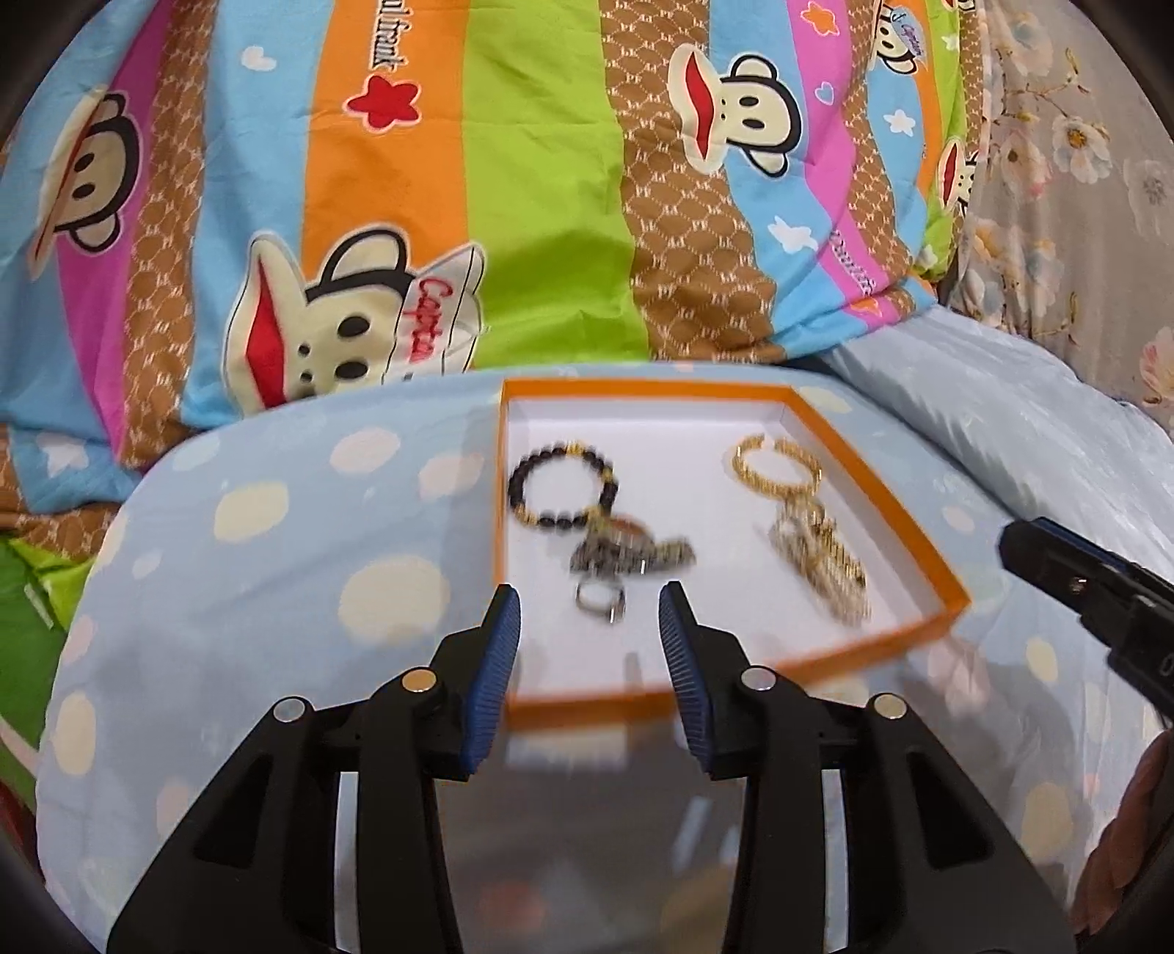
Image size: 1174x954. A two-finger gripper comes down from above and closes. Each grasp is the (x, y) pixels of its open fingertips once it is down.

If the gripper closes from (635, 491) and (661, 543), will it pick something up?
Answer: No

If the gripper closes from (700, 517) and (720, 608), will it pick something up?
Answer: No

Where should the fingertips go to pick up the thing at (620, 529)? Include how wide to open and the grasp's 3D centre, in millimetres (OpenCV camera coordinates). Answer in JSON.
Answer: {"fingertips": [[546, 592], [690, 520]], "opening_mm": 83, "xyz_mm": [17, 34, 200]}

